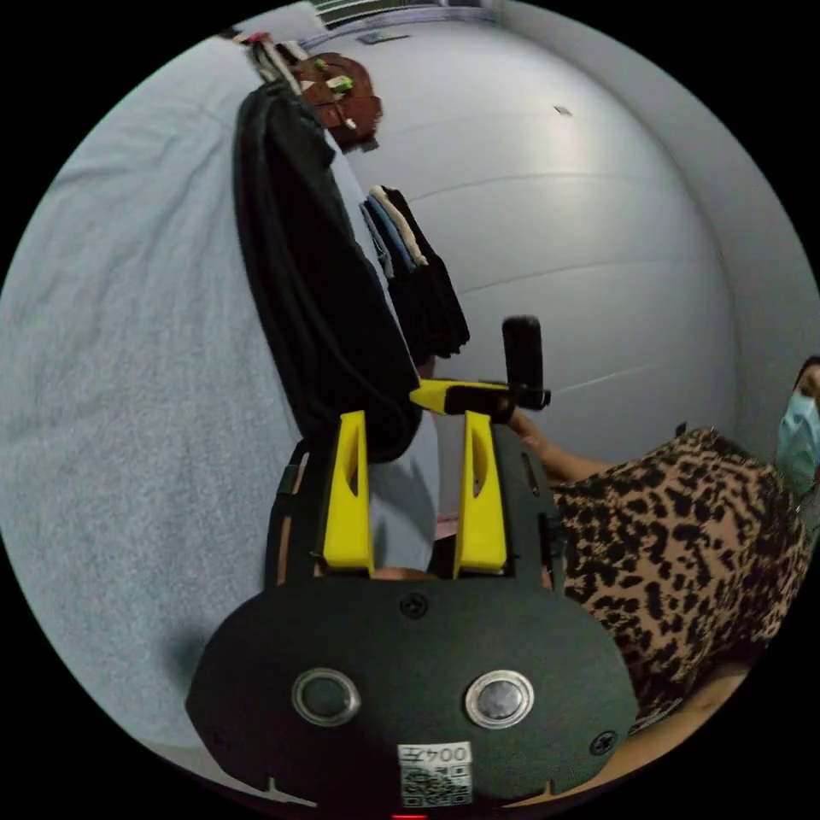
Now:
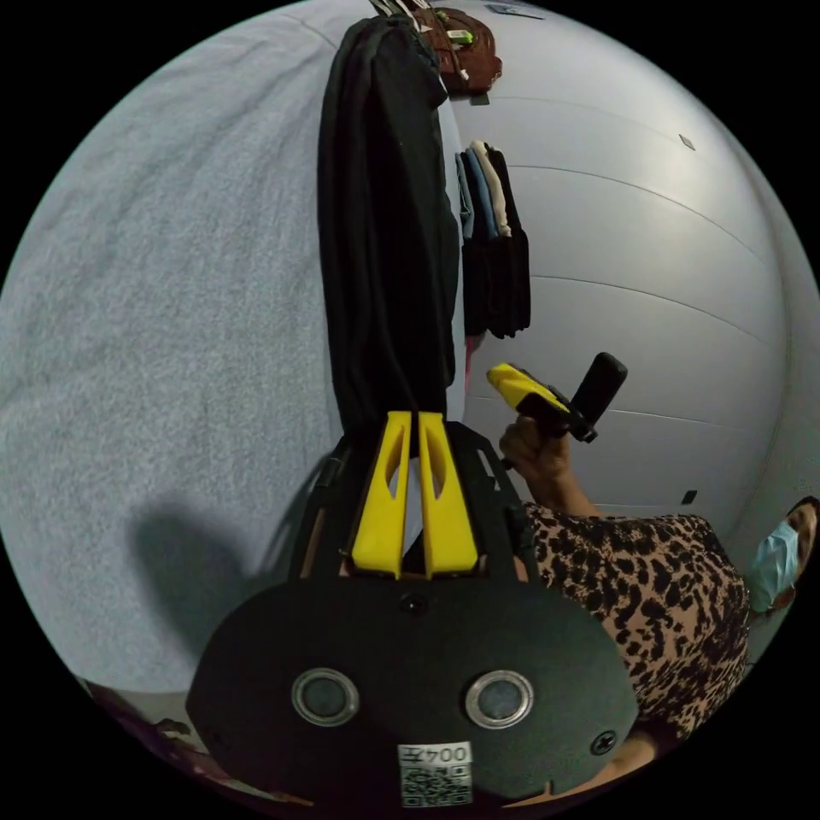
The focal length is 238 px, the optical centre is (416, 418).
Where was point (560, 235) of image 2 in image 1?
[472, 248]
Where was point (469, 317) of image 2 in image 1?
[412, 348]
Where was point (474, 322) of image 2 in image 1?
[418, 352]
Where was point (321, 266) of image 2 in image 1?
[261, 326]
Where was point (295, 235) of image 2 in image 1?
[235, 304]
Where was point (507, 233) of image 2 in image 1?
[424, 262]
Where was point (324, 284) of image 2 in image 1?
[267, 340]
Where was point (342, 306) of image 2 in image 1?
[286, 354]
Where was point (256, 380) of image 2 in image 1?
[226, 424]
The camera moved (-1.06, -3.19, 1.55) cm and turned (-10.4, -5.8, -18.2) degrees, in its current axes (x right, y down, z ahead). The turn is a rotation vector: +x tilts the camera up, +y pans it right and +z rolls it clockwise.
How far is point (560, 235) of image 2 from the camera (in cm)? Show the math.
Same point in image 1: (472, 248)
Lens distortion: too large to triangulate
Depth: about 82.9 cm
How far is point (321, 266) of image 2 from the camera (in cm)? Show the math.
Same point in image 1: (261, 326)
Lens distortion: too large to triangulate
Depth: about 13.8 cm
